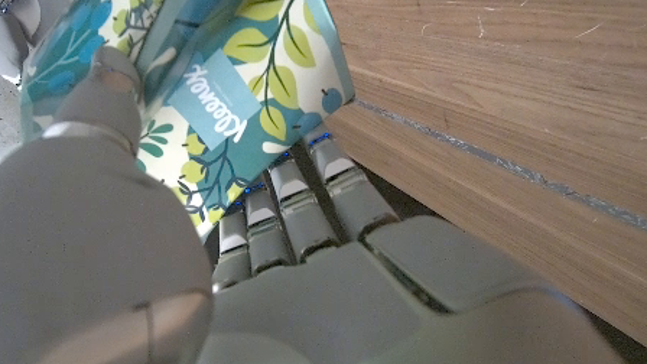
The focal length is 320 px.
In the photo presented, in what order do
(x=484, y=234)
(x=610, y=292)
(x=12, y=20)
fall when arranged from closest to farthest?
(x=12, y=20) < (x=610, y=292) < (x=484, y=234)

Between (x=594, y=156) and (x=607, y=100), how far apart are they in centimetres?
6.4

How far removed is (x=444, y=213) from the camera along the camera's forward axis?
2.196 feet

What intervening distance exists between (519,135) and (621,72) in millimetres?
114

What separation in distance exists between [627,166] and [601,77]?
0.278 ft

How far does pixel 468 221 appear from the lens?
0.616 meters

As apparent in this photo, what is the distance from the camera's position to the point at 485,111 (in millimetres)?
376

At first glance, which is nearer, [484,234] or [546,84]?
[546,84]

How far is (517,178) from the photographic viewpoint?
423mm

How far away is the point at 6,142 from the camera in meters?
0.697

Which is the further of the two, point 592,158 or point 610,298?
point 610,298

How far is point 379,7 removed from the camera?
0.369m

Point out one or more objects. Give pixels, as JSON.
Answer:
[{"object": "box", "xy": [198, 59]}]

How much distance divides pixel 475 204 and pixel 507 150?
0.164 metres

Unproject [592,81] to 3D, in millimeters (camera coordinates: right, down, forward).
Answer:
(186, -65, 273)

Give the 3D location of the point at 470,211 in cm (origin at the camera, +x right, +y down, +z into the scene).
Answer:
(23.0, 4.5, 58.2)

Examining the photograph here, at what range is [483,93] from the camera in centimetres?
35.8

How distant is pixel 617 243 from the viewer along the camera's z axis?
1.273 feet
